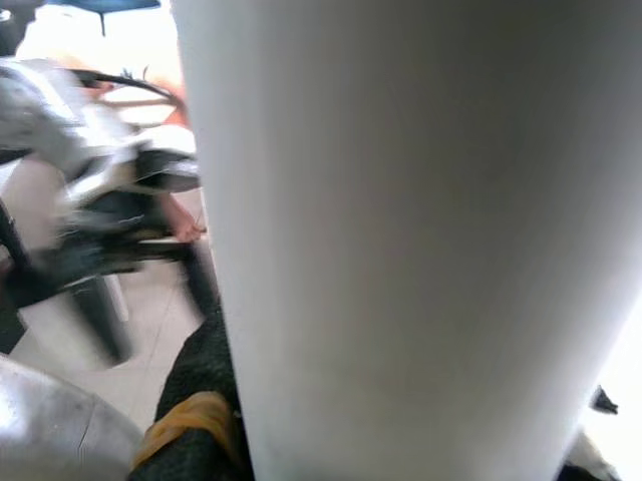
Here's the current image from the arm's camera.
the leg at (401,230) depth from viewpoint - 2 in
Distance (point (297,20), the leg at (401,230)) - 1 in
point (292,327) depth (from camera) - 2 in
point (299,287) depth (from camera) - 2 in
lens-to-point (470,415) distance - 2 in
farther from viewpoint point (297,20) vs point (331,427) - point (331,427)
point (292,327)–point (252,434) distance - 1 in
